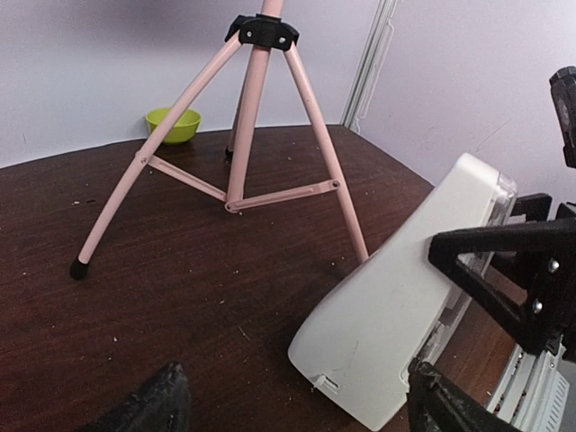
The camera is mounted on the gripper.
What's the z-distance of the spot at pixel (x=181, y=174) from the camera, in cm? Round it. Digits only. 32
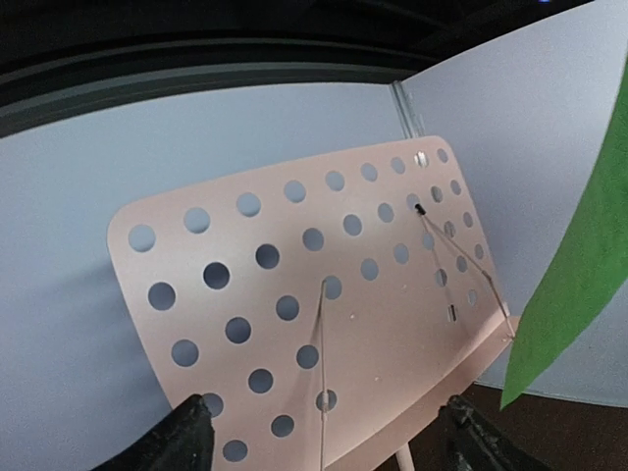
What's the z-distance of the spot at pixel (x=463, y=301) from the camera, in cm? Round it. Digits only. 36
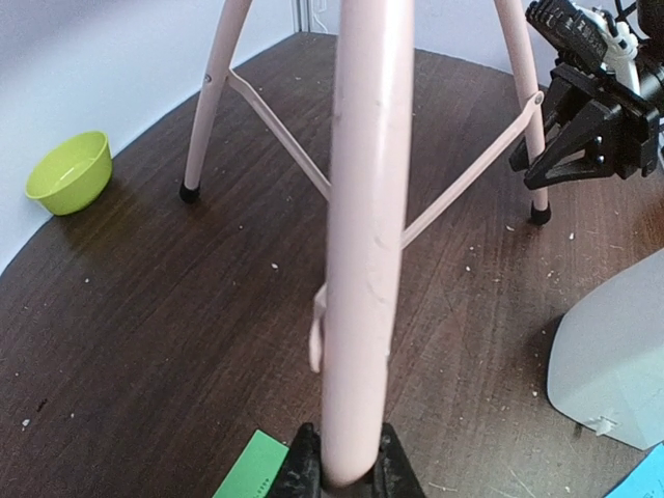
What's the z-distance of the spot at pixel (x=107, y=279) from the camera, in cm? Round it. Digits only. 26
